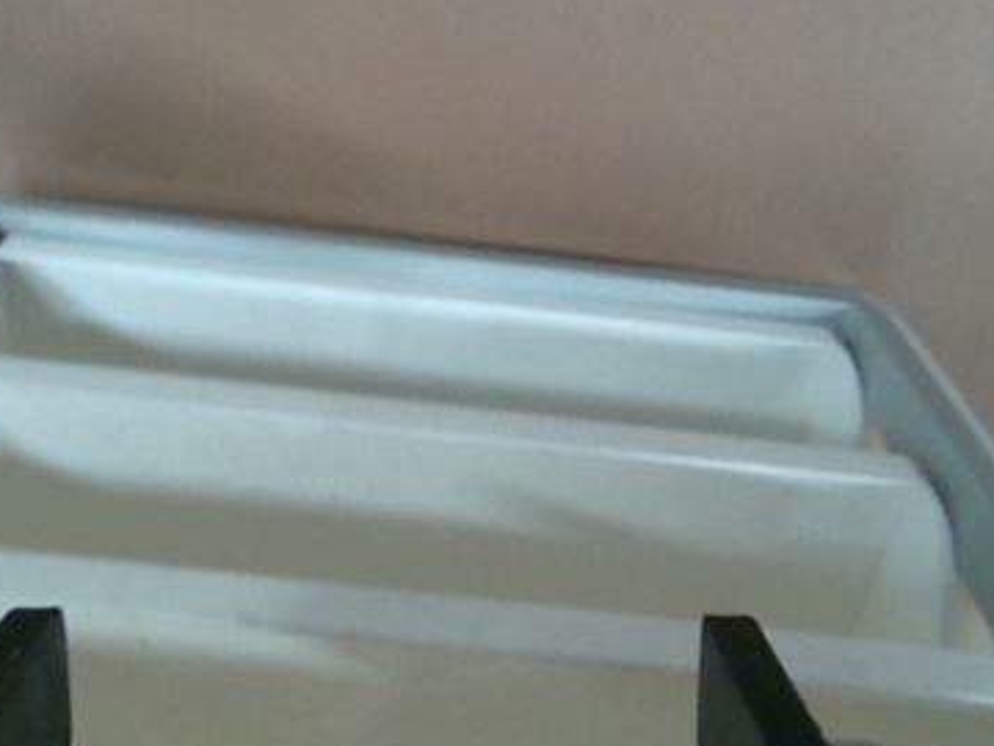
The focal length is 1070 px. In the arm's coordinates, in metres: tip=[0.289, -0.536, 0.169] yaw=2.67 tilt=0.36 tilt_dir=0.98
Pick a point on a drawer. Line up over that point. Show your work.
Drawer: at (363, 700)
Going straight down, the gripper lands at: (443, 223)
Gap right in the picture ~ -0.007 m
Gap up in the picture ~ -0.024 m
Picture right, in the arm's axes = (cos(yaw), sin(yaw)) = (cos(2.67), sin(2.67)) = (-0.891, 0.454)
Picture up, in the arm's axes = (-sin(yaw), cos(yaw)) = (-0.454, -0.891)
Move = gap right * picture right + gap up * picture up = -0.007 * (-0.891, 0.454) + (-0.024) * (-0.454, -0.891) = (0.017, 0.018) m
New position = tip + move = (0.289, -0.536) + (0.017, 0.018) = (0.306, -0.518) m
Length of the move = sqrt(0.017**2 + 0.018**2) = 0.025 m
Lined up already (within 0.02 m)? 0.025 >= 0.02, so no
